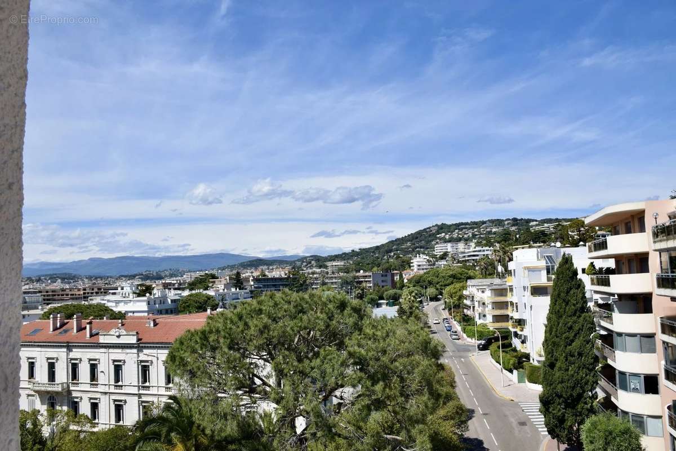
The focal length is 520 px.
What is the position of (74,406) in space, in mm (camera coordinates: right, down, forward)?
(-17193, 11824, 33781)

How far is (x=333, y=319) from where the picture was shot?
17609 millimetres

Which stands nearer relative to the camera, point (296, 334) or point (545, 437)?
point (296, 334)

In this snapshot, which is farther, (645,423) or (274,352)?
(645,423)

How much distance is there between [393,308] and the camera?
79750mm

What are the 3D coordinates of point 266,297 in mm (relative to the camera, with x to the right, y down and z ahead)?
(-2479, 2518, 18000)

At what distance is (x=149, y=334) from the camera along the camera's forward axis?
111ft

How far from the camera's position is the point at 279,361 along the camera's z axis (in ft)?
52.4

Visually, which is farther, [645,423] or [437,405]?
[645,423]

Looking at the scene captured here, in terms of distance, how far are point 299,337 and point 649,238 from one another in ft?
49.5

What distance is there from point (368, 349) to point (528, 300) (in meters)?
37.1

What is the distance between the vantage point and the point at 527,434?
3142 cm

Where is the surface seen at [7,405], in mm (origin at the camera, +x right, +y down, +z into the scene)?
(-1058, 575, 1657)

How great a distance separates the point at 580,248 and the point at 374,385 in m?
43.0

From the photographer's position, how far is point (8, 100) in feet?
5.82

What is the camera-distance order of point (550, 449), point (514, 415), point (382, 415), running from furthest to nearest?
1. point (514, 415)
2. point (550, 449)
3. point (382, 415)

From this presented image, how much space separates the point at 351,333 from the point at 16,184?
16467 mm

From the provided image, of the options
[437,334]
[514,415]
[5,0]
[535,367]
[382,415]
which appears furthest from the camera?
[437,334]

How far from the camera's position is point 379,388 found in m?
15.7

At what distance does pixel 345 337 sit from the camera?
17.7 meters

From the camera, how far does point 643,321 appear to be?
70.6 feet

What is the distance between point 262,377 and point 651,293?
53.6 ft

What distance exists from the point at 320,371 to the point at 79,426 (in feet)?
48.7
